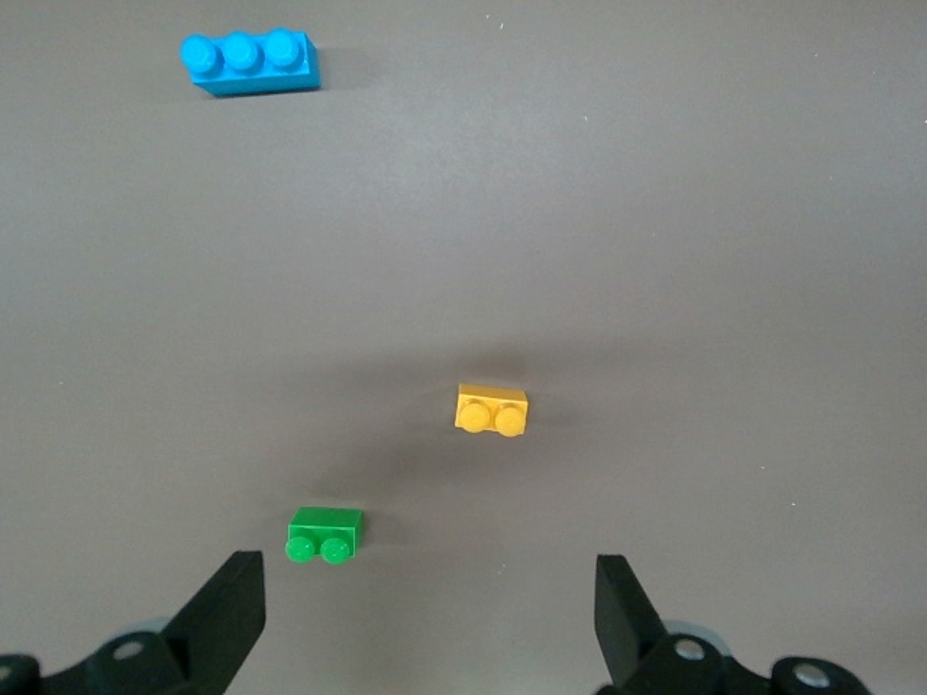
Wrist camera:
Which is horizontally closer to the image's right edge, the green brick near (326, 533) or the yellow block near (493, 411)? the yellow block
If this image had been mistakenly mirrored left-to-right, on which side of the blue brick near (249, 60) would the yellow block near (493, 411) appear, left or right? left
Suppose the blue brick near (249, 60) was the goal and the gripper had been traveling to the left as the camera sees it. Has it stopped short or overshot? stopped short
